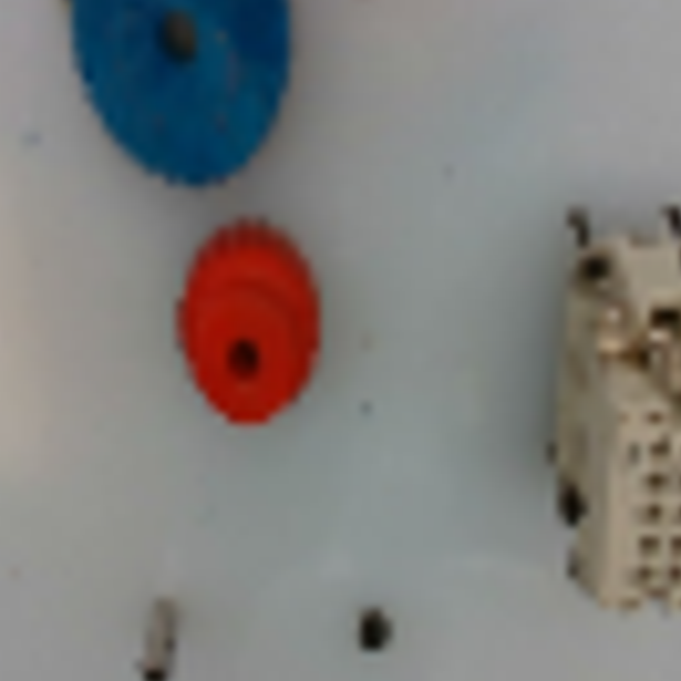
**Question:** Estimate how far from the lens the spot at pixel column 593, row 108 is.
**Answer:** around 25.1 cm

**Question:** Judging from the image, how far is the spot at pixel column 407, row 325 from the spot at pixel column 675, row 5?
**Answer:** around 14.9 cm

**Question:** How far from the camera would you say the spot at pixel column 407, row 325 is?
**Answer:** around 28.5 cm

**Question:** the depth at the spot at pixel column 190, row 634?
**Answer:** around 34.7 cm

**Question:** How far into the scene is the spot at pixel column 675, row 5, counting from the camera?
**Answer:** around 23.6 cm

